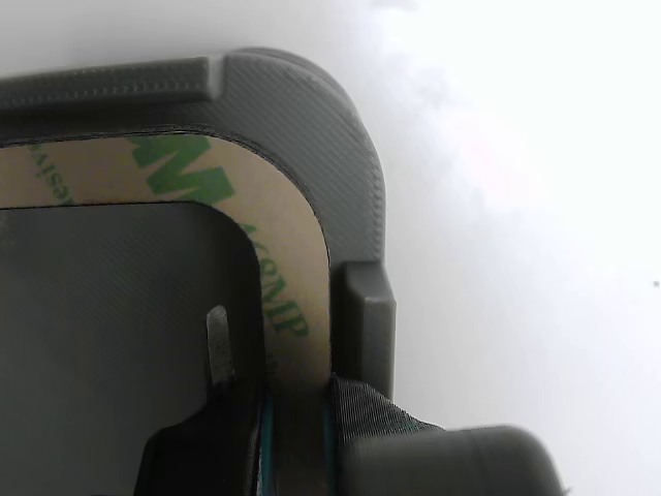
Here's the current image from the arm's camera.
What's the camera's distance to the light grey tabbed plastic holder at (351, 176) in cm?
About 14.2 centimeters from the camera.

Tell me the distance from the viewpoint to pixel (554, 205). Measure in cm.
Maybe 20.2 centimeters.

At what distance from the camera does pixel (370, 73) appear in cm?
That's 18.8 centimeters.

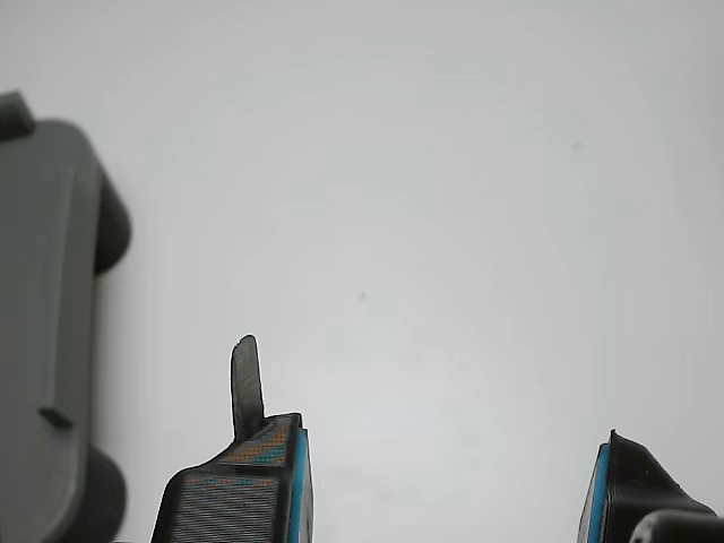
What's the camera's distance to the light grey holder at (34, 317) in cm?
About 25.1 centimeters from the camera.

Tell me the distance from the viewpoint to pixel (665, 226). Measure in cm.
Maybe 32.2 centimeters.

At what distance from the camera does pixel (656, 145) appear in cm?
That's 34.1 centimeters.

